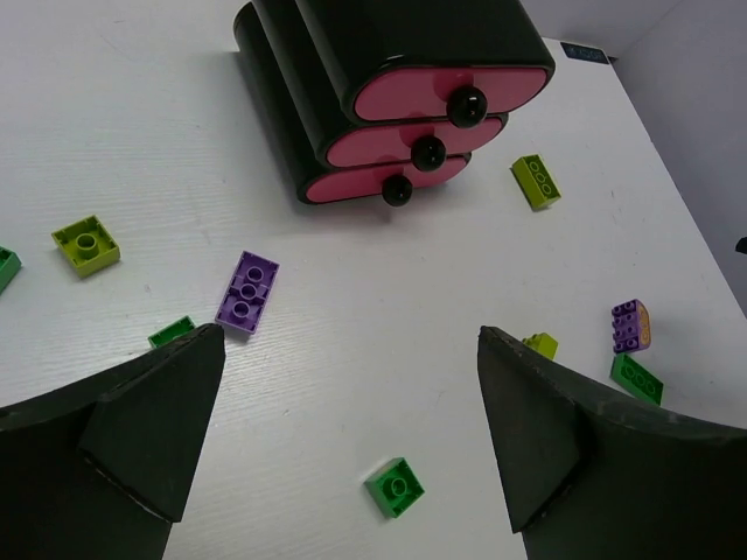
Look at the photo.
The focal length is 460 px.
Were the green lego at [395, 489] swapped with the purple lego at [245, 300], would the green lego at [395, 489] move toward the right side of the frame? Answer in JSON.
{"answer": "no"}
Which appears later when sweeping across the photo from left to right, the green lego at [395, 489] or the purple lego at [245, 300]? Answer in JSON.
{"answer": "the green lego"}
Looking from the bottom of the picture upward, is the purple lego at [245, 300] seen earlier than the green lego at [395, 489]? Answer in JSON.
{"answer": "no"}
